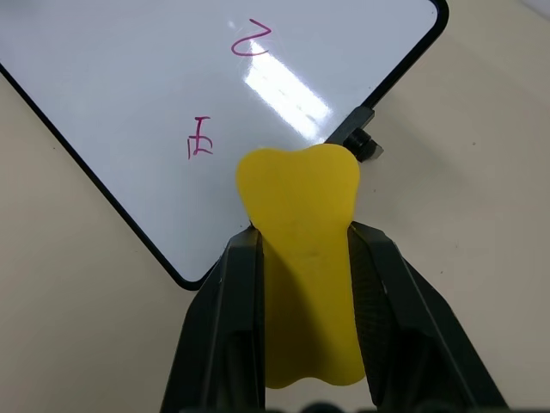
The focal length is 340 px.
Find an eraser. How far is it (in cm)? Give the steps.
Location: (302, 259)
Opposite edges: (296, 151), (307, 377)
Apparent span = sqrt((307 - 296)**2 + (377 - 151)**2) = 226 px
Real span ~ 6.2 cm
Distance = focal length * real span / apparent span = 340 * 6.2 / 226 = 9.3 cm
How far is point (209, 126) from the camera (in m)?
0.202
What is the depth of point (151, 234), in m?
0.210
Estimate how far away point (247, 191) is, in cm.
9.6
